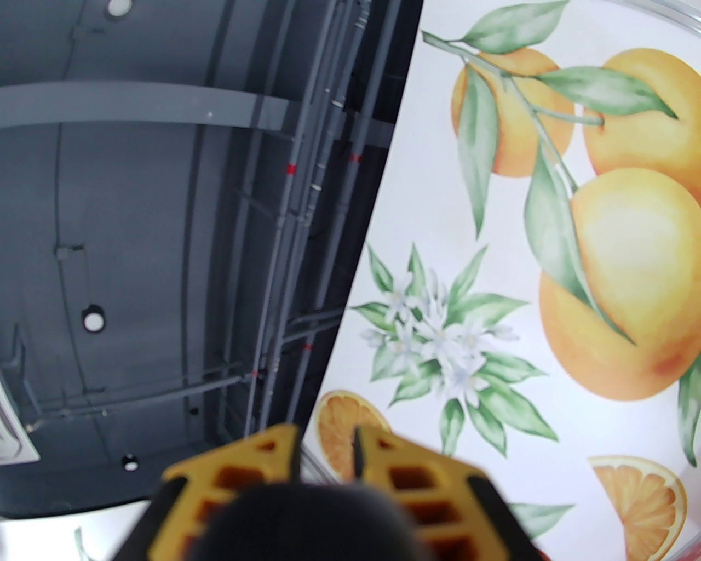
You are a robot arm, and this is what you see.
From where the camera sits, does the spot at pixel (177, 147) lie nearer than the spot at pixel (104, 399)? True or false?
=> true
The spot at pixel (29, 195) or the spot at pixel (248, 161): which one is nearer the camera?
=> spot at pixel (29, 195)
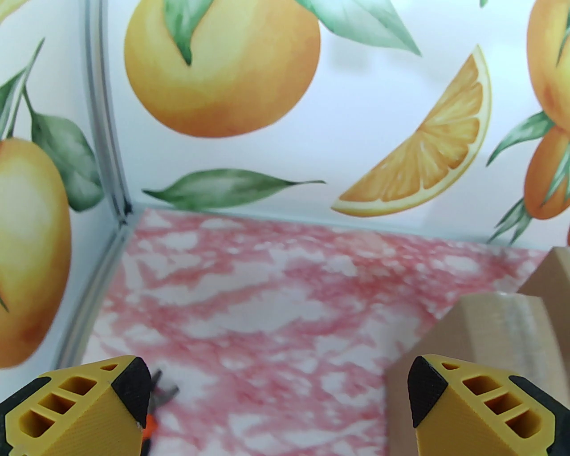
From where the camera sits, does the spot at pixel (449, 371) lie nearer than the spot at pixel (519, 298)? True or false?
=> true
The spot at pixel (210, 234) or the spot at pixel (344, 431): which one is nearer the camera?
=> spot at pixel (344, 431)
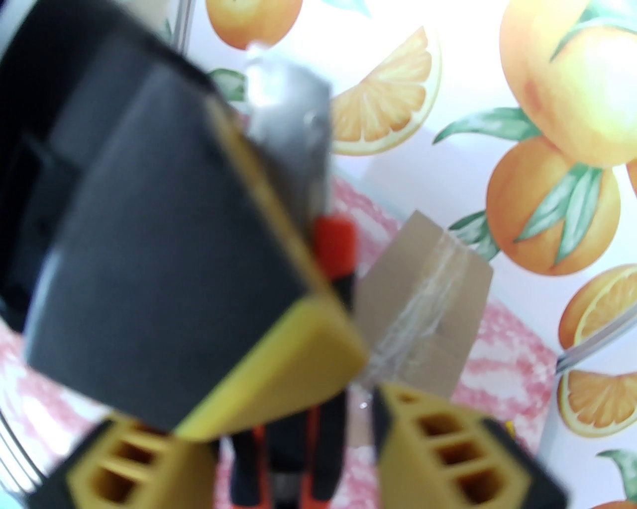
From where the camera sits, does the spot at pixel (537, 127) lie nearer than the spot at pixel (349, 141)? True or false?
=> true
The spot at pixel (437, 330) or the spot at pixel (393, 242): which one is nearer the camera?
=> spot at pixel (437, 330)
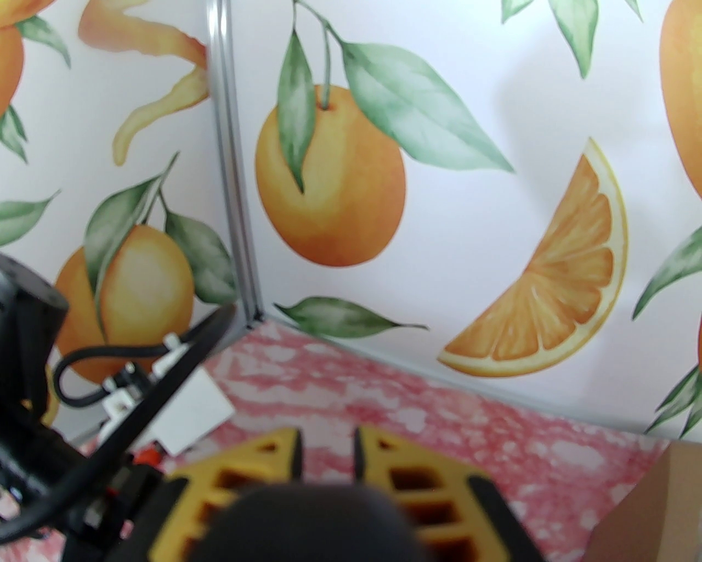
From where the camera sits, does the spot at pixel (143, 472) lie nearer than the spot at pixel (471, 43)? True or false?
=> true
